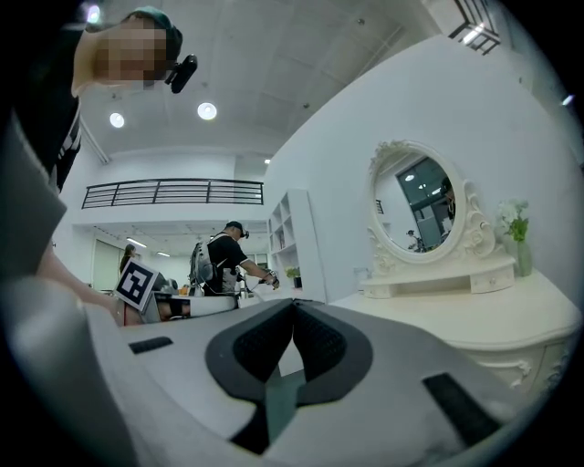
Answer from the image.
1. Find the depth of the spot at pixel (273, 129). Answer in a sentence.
That's 4.18 m.
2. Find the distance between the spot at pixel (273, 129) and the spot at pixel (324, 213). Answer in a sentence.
It comes to 4.49 m.
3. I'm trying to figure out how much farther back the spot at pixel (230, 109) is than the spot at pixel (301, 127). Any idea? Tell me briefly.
1.42 m behind.
